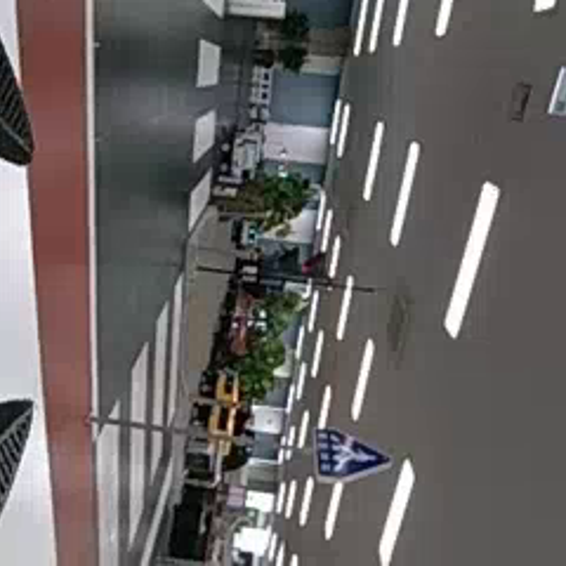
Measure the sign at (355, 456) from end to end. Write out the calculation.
Physical size ≈ 47.4 cm
Edges: (314, 456), (387, 456)
Size in pixels = 387 - 314 = 73 px
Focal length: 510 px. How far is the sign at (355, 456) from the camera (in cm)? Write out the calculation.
Depth = focal length * physical size / size in pixels = 510 * 47.4 / 73 = 331.2 cm
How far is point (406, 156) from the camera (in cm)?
651.9
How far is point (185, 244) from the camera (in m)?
6.69
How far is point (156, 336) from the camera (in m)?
5.46
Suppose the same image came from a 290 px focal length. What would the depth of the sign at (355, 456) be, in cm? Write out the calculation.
Depth = focal length * physical size / size in pixels = 290 * 47.4 / 73 = 188.3 cm
